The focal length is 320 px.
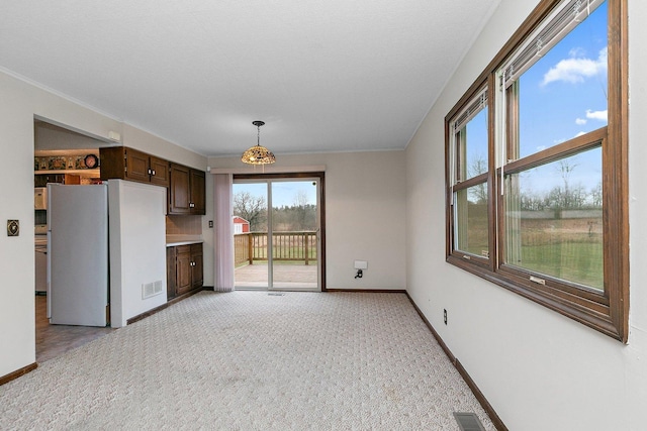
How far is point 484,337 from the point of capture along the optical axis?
6.79 feet

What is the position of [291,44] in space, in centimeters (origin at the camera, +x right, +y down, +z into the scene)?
(-22, -119, 225)

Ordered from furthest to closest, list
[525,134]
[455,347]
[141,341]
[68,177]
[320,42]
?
[68,177] → [141,341] → [455,347] → [320,42] → [525,134]

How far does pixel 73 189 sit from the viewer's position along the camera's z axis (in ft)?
12.8

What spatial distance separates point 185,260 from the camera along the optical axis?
17.4ft

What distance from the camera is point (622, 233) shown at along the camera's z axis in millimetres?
983

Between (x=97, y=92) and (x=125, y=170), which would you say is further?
(x=125, y=170)

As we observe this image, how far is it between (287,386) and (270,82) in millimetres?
2502

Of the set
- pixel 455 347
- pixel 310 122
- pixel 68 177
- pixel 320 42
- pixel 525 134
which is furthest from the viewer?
pixel 68 177

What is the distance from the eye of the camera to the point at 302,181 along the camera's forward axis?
5.77 m

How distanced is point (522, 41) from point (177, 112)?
3318 millimetres

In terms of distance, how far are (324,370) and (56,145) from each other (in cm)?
419

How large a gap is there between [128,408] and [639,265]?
2.76 metres

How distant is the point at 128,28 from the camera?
2041mm

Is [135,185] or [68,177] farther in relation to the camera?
[68,177]

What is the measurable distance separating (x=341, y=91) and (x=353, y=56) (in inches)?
26.2

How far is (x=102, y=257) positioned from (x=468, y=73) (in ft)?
14.0

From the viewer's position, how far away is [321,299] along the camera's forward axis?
513cm

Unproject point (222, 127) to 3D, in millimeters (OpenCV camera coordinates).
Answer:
(-1303, -1140, 4176)

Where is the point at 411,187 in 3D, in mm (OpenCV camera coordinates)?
(1323, -423, 4820)

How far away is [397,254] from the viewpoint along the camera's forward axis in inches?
216

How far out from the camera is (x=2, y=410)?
84.6 inches

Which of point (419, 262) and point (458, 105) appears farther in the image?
point (419, 262)
